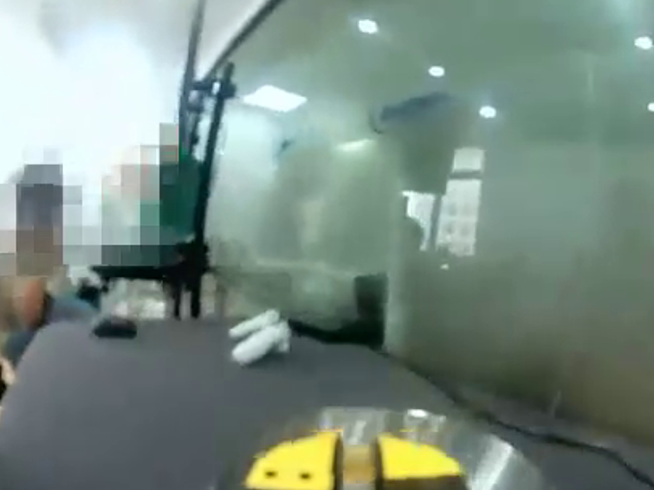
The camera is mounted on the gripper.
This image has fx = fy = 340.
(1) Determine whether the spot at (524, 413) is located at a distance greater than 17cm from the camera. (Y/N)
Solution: Y
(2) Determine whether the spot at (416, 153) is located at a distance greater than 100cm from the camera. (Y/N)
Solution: N
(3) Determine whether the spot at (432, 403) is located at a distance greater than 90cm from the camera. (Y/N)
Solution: N
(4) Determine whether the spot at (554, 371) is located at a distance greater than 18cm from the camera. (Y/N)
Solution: Y
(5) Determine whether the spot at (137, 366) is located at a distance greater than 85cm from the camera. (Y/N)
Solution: N
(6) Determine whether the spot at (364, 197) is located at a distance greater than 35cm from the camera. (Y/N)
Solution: Y
